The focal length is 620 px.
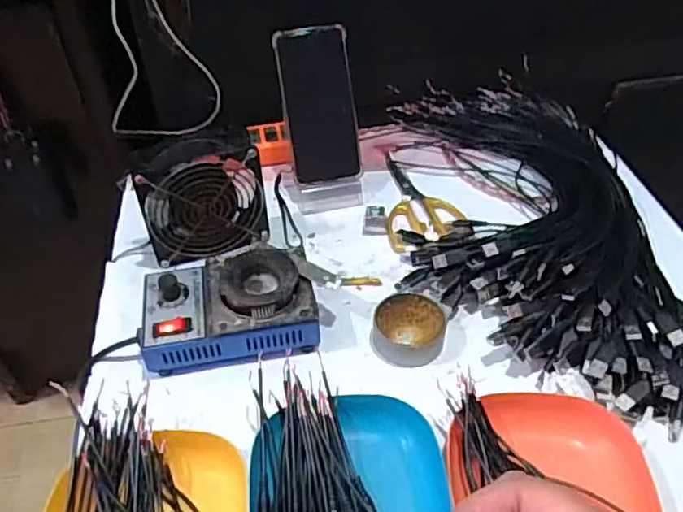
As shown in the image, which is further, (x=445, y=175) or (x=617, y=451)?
(x=445, y=175)

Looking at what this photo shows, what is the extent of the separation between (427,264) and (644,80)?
45.0 cm

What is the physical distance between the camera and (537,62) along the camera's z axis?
766 millimetres

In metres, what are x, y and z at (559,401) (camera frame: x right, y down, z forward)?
(0.169, 0.113, 0.478)

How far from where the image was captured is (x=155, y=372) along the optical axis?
1.746ft

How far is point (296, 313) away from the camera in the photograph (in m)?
0.529

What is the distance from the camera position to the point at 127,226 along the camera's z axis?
2.243 ft

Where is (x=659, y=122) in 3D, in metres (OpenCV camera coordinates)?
(0.433, -0.182, 0.837)

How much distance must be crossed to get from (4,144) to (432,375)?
562mm

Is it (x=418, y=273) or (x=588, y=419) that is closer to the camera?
(x=588, y=419)

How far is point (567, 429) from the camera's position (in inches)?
18.47

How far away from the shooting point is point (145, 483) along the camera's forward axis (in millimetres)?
441

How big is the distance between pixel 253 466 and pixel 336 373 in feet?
0.402

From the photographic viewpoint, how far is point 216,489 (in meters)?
0.448

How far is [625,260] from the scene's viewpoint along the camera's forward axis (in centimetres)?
57.5

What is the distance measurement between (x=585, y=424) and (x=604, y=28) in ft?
1.739

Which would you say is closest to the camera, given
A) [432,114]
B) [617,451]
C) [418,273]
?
[617,451]

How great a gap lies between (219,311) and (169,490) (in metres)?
0.151

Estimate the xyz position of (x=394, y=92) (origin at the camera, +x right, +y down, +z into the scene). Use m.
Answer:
(0.067, -0.205, 0.769)

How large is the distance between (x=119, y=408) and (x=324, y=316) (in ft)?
0.650

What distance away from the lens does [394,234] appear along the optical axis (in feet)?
2.110

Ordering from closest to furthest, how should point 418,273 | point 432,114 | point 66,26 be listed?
point 418,273 < point 66,26 < point 432,114

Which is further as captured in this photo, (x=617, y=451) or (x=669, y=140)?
(x=669, y=140)
